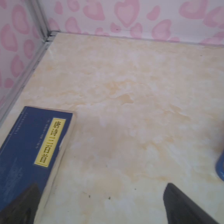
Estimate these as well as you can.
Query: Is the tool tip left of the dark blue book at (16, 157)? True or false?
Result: false
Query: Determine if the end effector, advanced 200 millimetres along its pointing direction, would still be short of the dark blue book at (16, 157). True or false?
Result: false
